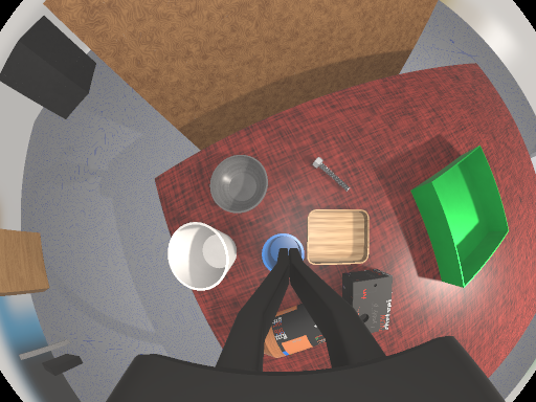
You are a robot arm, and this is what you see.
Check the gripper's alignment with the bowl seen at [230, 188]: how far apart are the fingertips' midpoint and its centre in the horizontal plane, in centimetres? Approximately 12 centimeters
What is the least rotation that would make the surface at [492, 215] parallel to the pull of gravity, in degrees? Approximately 0°
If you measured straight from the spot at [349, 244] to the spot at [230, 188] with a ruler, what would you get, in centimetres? Approximately 21 centimeters
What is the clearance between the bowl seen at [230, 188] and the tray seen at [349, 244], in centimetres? Approximately 7 centimeters
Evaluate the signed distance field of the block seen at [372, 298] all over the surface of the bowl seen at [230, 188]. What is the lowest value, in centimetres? Approximately 16 centimeters
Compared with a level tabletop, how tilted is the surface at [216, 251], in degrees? Approximately 0°
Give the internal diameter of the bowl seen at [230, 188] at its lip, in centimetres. Approximately 8 centimeters
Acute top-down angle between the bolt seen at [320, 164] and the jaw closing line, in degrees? Approximately 44°
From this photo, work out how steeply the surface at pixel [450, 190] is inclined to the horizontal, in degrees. Approximately 0°
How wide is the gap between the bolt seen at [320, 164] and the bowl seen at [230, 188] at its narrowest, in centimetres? Approximately 7 centimeters
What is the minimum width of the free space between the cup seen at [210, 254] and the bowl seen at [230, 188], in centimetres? Approximately 3 centimeters
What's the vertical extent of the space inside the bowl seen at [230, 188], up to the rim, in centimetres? Approximately 3 centimeters
